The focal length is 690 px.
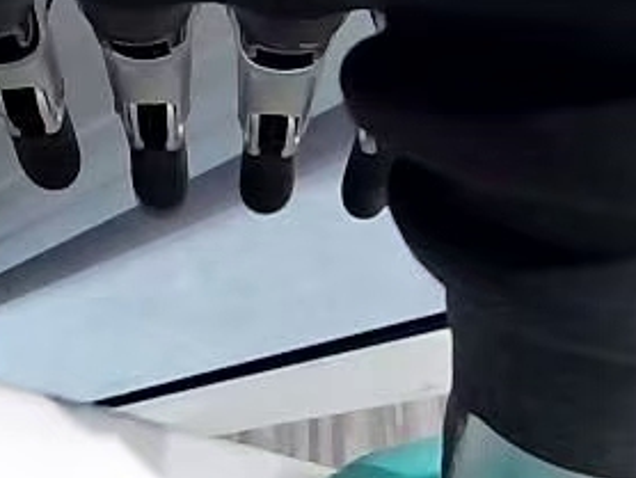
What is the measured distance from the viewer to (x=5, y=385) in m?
0.10

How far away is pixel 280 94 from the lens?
147 millimetres

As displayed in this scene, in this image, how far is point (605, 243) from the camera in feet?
0.20

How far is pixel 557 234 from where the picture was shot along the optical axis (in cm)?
6.2

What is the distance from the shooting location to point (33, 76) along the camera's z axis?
0.15 metres

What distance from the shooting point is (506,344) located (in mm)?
77

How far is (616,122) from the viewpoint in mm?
51

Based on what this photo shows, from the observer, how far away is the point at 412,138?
0.204 ft
